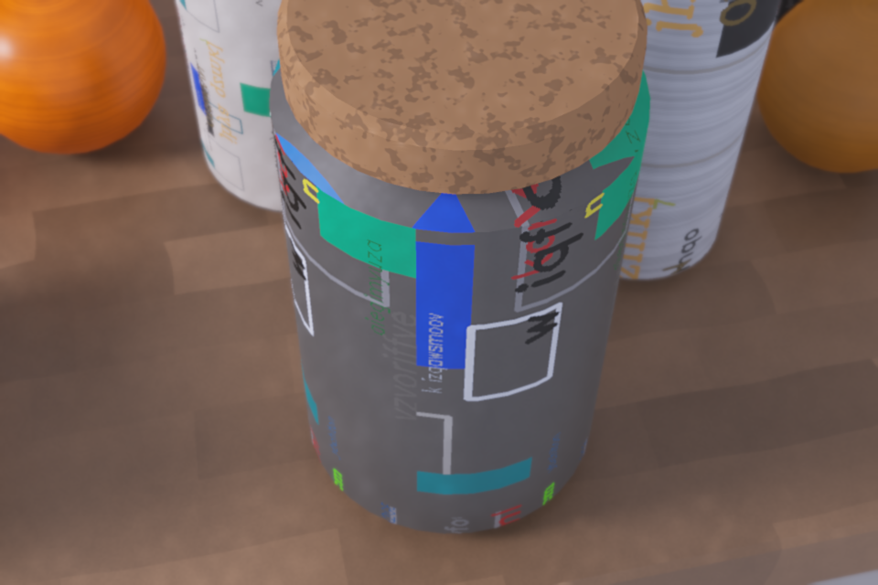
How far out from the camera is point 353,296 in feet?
0.844

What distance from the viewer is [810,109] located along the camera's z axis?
37.7 cm

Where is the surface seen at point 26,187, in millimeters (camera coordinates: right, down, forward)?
(-129, -33, 402)

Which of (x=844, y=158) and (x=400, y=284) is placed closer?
(x=400, y=284)

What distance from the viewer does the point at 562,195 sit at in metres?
0.236

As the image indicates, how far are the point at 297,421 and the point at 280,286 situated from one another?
0.048m

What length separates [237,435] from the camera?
1.136 feet

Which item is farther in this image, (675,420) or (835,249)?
(835,249)

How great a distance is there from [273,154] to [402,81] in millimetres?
149

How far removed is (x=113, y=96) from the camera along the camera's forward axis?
0.381 metres

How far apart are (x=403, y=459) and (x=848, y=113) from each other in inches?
6.80

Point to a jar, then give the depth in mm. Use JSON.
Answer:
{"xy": [455, 239], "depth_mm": 234}

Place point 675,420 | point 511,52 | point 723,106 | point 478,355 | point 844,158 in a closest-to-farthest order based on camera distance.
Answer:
1. point 511,52
2. point 478,355
3. point 723,106
4. point 675,420
5. point 844,158

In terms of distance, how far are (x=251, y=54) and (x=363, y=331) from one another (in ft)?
0.367

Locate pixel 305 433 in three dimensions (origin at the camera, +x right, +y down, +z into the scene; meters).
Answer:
(-0.036, 0.038, 0.347)

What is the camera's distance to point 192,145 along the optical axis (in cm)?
41.5

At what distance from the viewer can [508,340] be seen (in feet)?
0.855

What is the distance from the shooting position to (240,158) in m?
0.379
